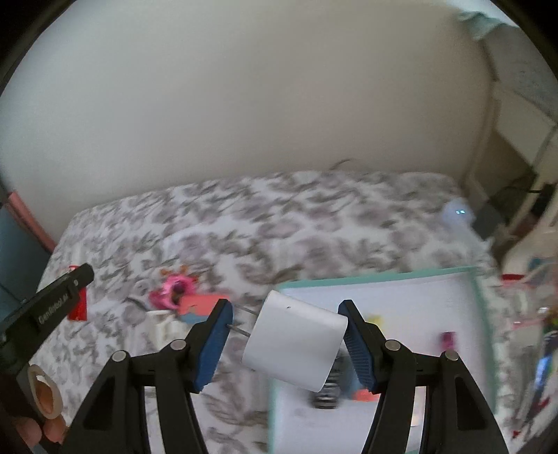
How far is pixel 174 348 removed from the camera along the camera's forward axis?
0.069 metres

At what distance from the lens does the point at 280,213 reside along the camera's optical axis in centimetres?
37.2

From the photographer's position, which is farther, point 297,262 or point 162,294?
point 297,262

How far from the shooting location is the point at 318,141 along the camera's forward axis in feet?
1.345

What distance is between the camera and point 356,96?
1.058ft

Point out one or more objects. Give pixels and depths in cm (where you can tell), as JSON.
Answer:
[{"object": "pink toy watch", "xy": [173, 290]}, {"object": "white plug adapter", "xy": [295, 343], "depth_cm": 8.5}, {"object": "teal-rimmed white tray", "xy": [383, 277], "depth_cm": 25.1}]

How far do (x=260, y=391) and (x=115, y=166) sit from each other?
0.664 m

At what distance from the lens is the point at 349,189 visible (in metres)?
0.388

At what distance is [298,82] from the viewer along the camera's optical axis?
0.315m

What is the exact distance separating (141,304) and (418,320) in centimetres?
42.5

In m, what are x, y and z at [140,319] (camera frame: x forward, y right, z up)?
(0.285, -0.235, -0.120)

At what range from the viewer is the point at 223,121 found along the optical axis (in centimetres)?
38.4

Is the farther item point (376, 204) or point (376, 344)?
point (376, 204)

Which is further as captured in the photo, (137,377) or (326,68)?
(326,68)

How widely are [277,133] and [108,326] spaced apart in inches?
19.91

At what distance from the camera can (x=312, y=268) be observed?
0.303 metres

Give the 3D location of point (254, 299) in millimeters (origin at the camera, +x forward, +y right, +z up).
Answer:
(288, -39, -73)
